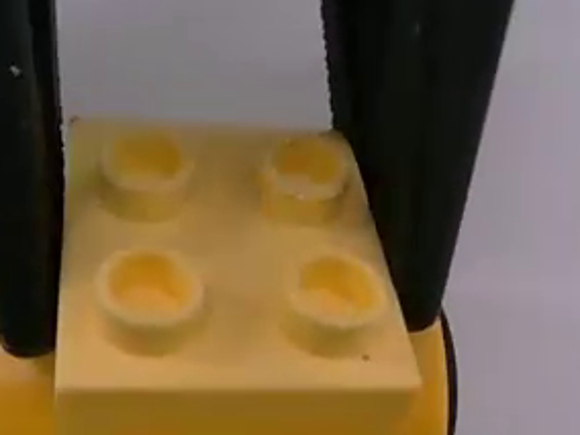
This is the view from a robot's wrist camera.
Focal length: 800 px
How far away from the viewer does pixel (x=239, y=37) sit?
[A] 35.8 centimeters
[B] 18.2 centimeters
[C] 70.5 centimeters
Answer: [B] 18.2 centimeters
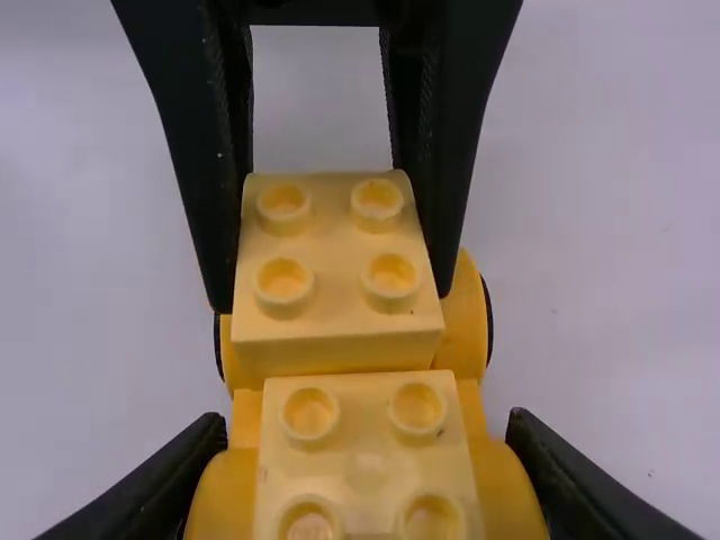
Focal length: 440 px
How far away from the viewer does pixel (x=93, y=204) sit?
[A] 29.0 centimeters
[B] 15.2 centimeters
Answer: [B] 15.2 centimeters
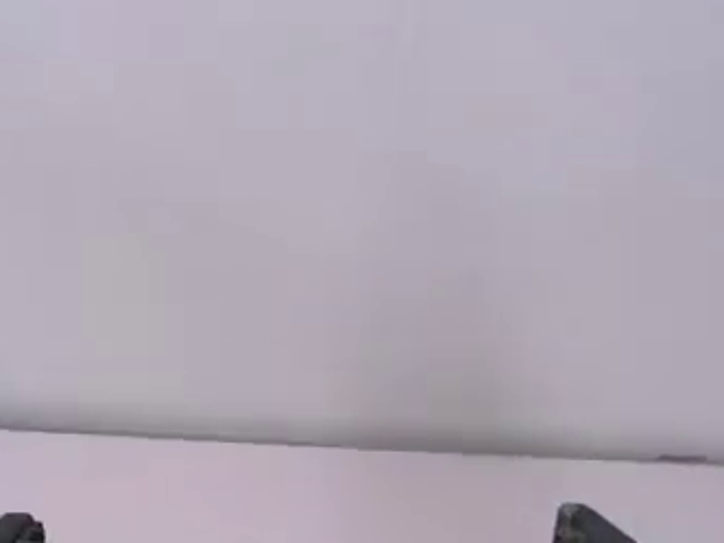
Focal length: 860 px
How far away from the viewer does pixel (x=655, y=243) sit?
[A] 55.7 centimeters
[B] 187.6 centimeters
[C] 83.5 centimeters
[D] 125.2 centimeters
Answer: [A] 55.7 centimeters
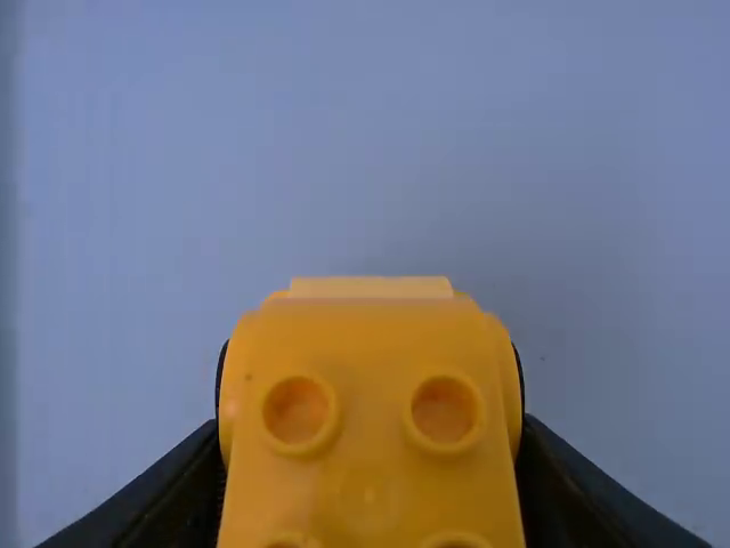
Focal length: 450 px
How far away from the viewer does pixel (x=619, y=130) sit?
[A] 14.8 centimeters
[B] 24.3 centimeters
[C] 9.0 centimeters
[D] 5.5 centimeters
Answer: [A] 14.8 centimeters
